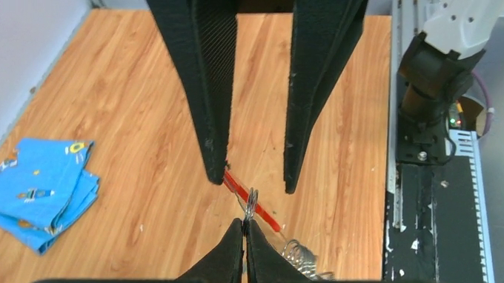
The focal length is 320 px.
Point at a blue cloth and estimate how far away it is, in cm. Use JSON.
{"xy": [40, 190], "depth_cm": 53.1}
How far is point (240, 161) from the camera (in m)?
0.53
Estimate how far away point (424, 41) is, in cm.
40.3
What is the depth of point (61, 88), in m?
0.67
